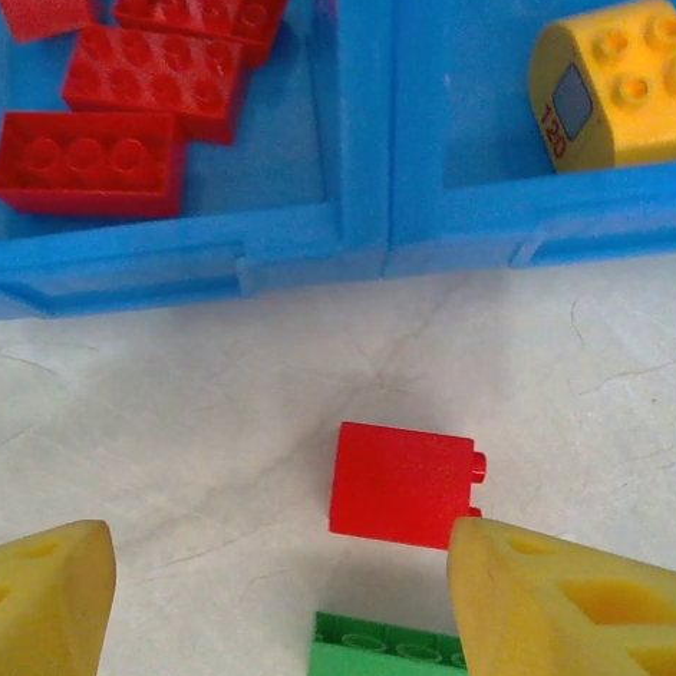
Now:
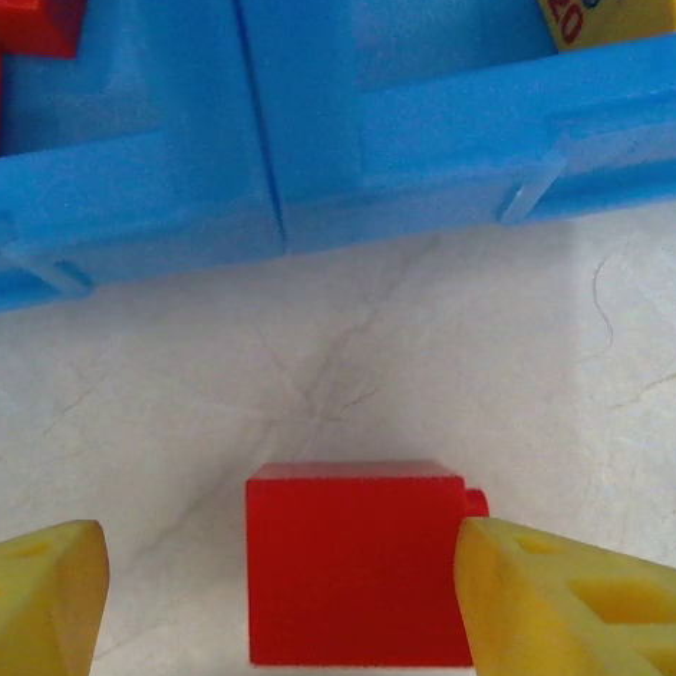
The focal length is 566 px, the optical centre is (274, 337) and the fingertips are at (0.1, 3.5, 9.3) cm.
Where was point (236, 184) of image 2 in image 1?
[372, 234]
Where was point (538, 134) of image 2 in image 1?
[537, 216]
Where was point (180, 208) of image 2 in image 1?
[338, 245]
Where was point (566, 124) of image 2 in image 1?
[554, 212]
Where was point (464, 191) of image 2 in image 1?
[490, 246]
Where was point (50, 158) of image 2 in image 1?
[269, 213]
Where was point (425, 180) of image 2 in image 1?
[470, 238]
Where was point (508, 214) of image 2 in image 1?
[516, 261]
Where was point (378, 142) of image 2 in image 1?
[449, 216]
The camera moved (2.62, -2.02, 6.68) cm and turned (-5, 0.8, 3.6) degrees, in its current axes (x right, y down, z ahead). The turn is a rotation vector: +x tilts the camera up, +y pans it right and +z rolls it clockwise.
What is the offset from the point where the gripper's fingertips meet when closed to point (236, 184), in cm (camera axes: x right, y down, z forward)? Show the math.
Same point in image 1: (372, 234)
Lens distortion: small
With the camera's turn undone = (372, 234) rotated by (5, -0.8, -3.6) degrees = (357, 176)
Parallax in x = 357 - 236 = 121 px
Pixels from centre = 357 - 274 = 83 px
Depth = (focal length * move right - pixels from centre * move ahead) / parallax = (566 * 2.62 - 83 * 6.68) / 121 = (1482.92 - 554.44) / 121 = 928.48 / 121 = 7.7 cm
Right of the camera = (x - centre x) * depth / focal length = (236 - 274) * 7.7 / 566 = -0.5 cm
Down from the camera = (y - centre y) * depth / focal length = (184 - 337) * 7.7 / 566 = -2.1 cm
Offset = (right, down, depth) - fingertips = (-0.5, -2.1, 7.7) - (0.1, 3.5, 9.3) = (-0.6, -5.6, -1.6) cm
Between the fingers? no
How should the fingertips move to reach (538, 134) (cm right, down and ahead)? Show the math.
Same point in image 1: (537, 216)
Lens distortion: small, but the shift is too small to rely on once the turn is undone
Depth by eye ≈ 7.7 cm
Right of the camera = (x - centre x) * depth / focal length = (538 - 274) * 7.7 / 566 = 3.6 cm
Down from the camera = (y - centre y) * depth / focal length = (134 - 337) * 7.7 / 566 = -2.8 cm
Offset = (right, down, depth) - fingertips = (3.6, -2.8, 7.7) - (0.1, 3.5, 9.3) = (3.5, -6.3, -1.6) cm
Between the fingers? no
